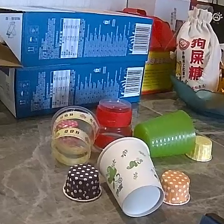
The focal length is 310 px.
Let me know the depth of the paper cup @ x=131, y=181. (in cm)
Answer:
34.7 centimeters
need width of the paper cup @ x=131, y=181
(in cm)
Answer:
5.9 centimeters
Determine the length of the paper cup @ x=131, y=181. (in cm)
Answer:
10.1 centimeters
